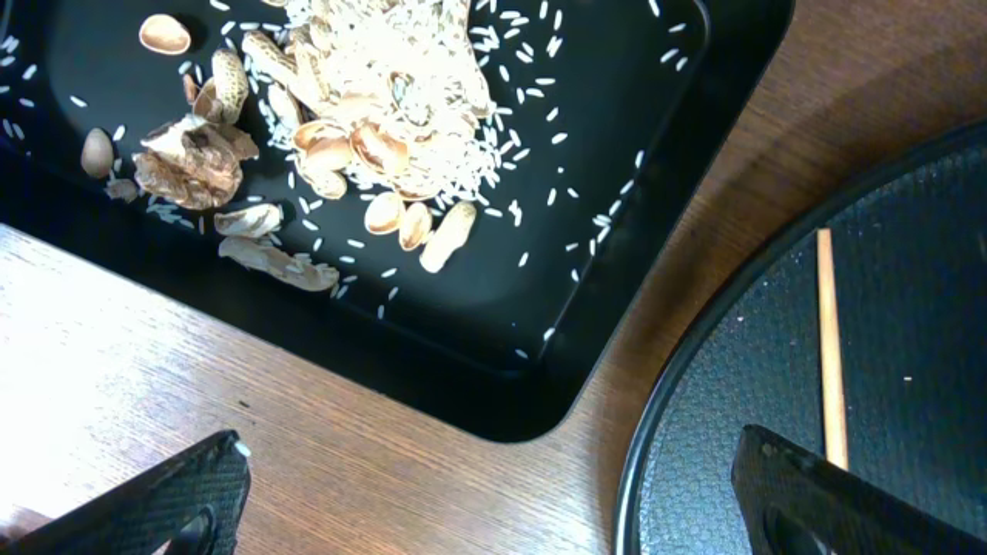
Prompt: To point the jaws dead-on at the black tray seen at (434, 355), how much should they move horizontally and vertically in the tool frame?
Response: Left 2.5 centimetres, down 5.3 centimetres.

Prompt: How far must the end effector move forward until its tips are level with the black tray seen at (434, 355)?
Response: 10.9 centimetres.

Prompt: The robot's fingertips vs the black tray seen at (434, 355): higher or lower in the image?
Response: Lower.

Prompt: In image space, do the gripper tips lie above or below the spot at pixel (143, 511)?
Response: Above.

